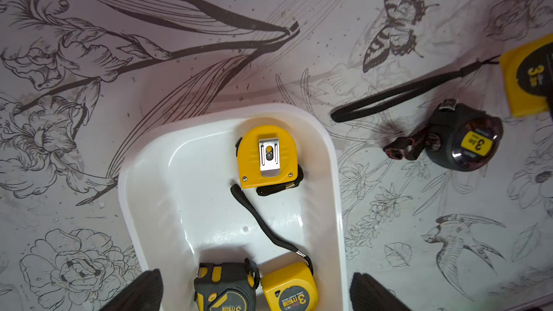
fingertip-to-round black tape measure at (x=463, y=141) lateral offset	0.201 m to the right.
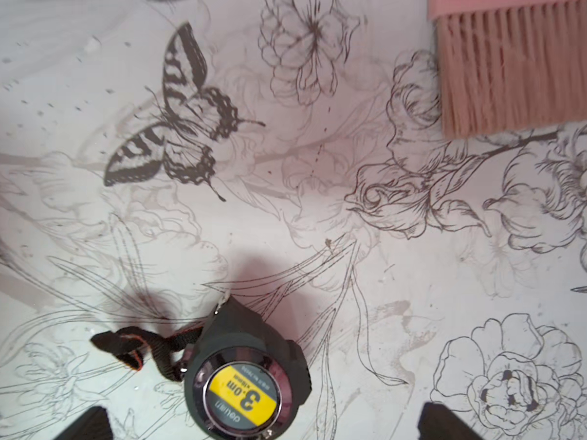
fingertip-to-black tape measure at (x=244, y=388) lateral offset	0.012 m to the left.
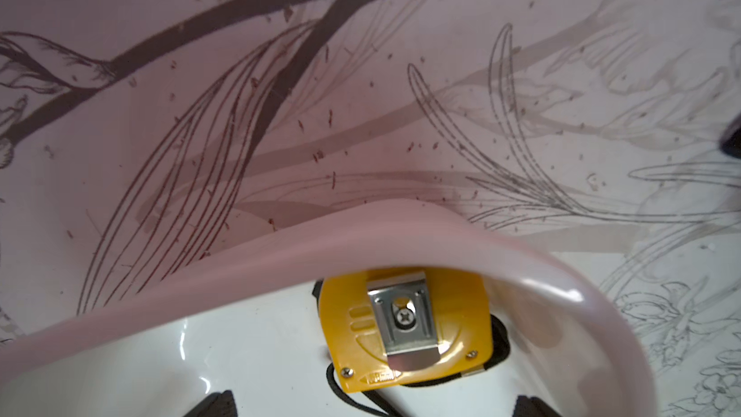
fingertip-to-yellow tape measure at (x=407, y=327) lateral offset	0.009 m to the right.
